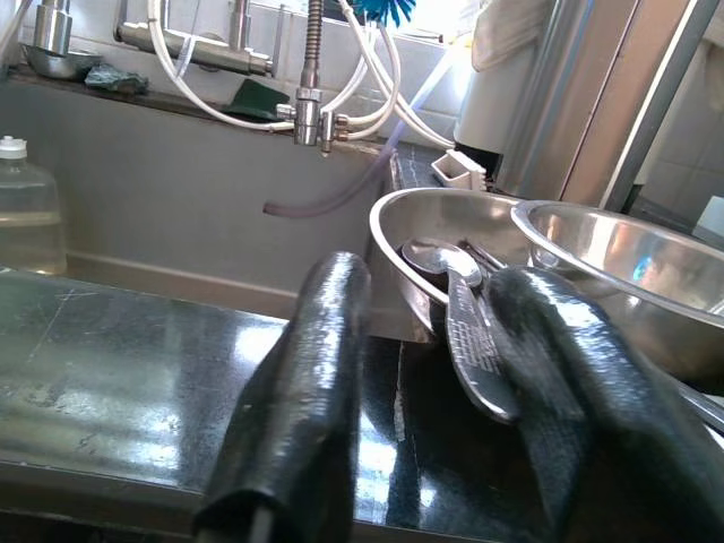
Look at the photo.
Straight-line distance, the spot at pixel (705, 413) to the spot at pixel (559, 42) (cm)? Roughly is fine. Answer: Best guess: 32 cm.
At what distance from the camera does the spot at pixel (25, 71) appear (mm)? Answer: Somewhere near 534 mm.
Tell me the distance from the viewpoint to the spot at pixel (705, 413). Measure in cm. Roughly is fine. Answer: Roughly 12 cm from the viewpoint.
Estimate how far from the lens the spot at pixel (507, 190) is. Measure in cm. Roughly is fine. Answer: 39 cm.
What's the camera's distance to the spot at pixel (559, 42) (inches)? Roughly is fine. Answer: I'd say 14 in.
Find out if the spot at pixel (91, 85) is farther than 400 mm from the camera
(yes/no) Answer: Yes.
